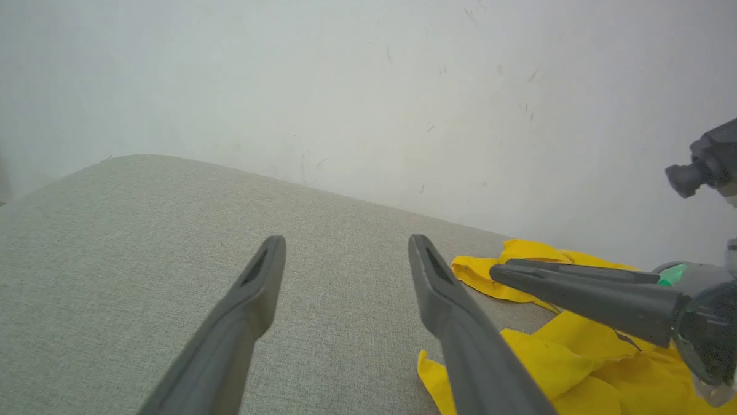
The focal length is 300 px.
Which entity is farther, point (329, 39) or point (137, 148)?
point (137, 148)

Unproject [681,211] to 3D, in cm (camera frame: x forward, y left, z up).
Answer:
(65.8, -69.0, -1.0)

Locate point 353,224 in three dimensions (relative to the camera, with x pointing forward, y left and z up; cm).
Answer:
(39.8, 2.1, -2.3)

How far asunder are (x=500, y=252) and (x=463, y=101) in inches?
11.37

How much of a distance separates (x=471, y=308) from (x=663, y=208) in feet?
2.781

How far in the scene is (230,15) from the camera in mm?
500

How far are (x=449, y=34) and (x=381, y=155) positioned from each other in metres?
0.246

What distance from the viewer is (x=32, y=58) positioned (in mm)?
528

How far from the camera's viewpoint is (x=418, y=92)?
55.6 cm

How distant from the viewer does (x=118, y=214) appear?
0.997 ft

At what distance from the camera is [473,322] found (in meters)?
0.070

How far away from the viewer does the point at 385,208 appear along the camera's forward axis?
18.91 inches

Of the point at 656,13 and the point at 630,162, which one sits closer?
the point at 656,13

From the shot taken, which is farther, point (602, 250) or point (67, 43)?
point (602, 250)

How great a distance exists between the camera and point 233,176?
459 mm

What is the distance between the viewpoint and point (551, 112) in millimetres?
566

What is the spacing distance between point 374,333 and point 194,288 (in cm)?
15.3

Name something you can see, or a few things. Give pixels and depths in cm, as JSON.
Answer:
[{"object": "white wall", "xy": [335, 79], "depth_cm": 54.7}]
